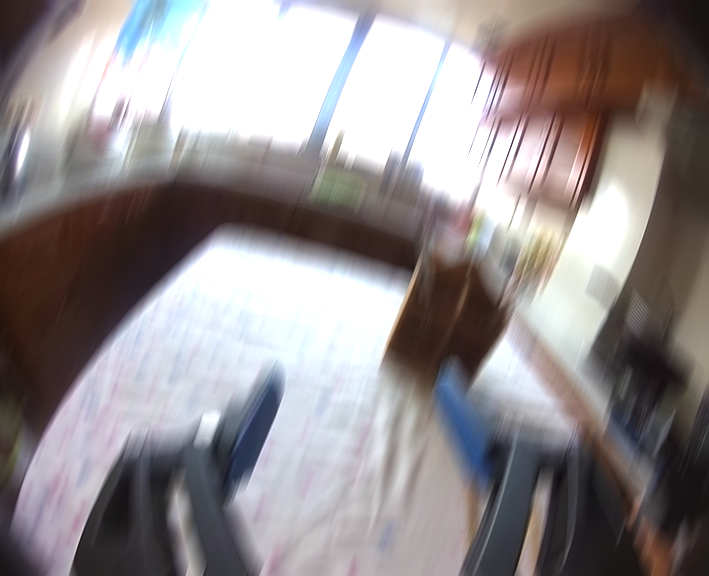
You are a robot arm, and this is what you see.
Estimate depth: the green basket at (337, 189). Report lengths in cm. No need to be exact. about 138 cm
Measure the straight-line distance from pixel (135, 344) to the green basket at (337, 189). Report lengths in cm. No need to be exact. about 131 cm
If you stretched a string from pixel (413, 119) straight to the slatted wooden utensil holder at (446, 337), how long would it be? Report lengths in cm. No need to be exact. about 204 cm
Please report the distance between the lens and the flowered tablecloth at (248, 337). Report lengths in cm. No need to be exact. about 35 cm
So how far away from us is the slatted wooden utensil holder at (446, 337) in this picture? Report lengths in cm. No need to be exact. about 39 cm
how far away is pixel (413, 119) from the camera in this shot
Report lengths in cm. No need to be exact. about 177 cm
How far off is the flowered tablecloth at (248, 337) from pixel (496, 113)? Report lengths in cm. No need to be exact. about 189 cm
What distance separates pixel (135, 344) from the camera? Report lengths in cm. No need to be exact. about 25 cm
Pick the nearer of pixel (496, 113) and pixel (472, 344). pixel (472, 344)
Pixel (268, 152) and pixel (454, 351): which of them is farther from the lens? pixel (268, 152)
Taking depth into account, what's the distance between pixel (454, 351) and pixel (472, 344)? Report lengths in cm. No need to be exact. about 3 cm
